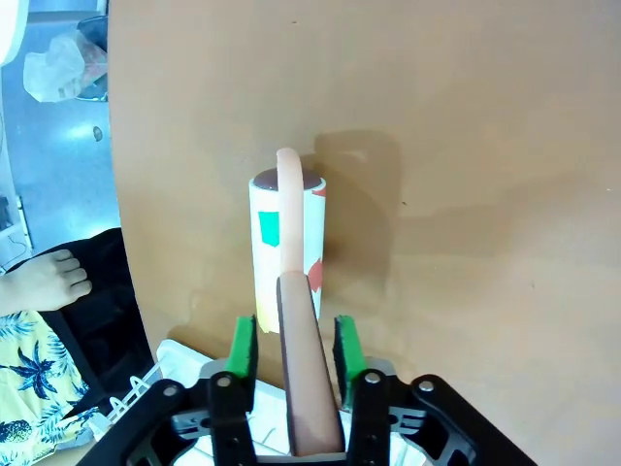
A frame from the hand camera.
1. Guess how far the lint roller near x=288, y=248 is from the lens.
17.9 cm.
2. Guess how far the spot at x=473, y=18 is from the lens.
14.8 cm.
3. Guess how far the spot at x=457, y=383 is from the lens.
26.0 cm.
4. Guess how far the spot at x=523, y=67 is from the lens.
15.0 cm.
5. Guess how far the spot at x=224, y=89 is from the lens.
22.5 cm.
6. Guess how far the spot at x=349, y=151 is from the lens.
21.2 cm.
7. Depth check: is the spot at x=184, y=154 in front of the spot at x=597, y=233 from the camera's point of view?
No.
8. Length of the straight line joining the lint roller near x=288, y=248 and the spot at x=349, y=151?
7.6 cm.
